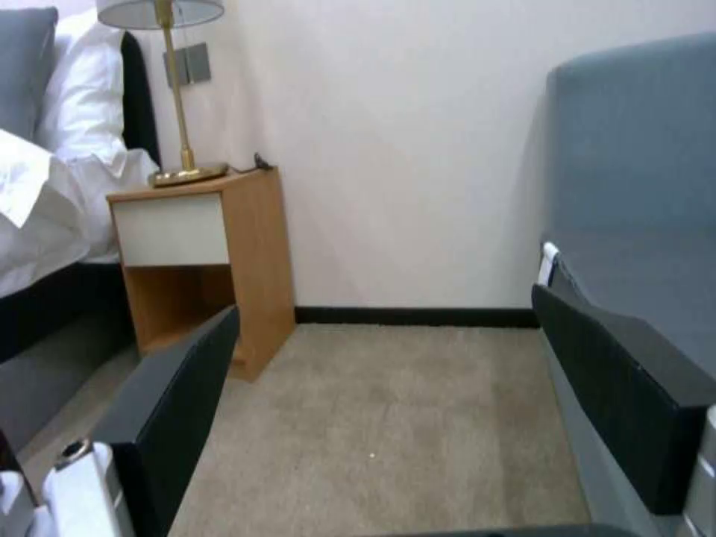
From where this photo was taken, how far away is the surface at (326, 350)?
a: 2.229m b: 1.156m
b
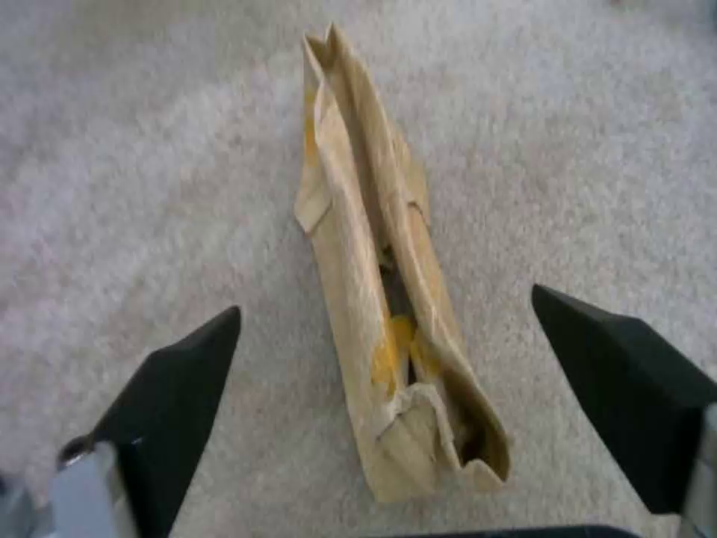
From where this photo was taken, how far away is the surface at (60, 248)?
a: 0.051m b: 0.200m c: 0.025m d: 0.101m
b
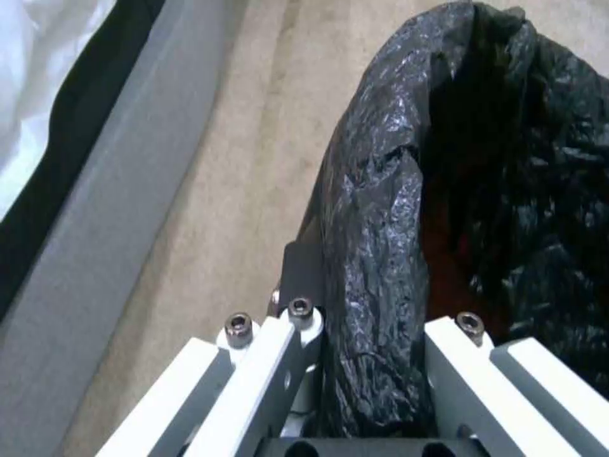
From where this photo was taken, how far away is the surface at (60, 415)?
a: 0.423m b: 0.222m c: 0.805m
a
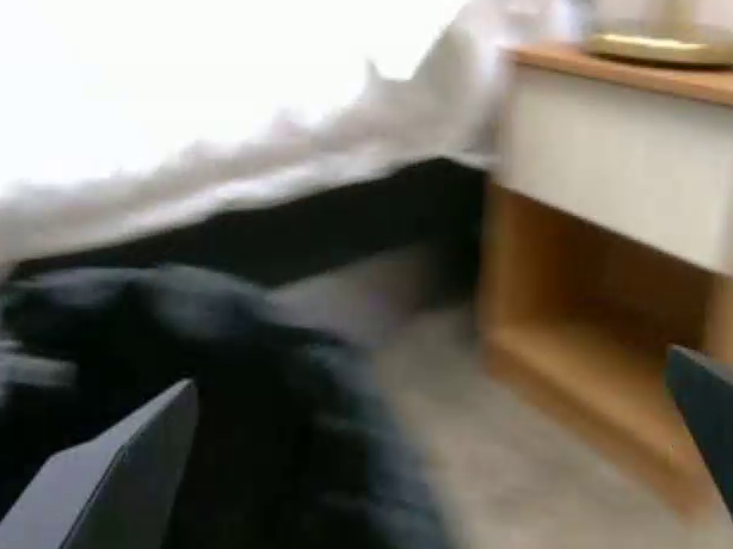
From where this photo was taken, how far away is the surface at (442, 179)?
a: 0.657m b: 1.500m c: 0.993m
c
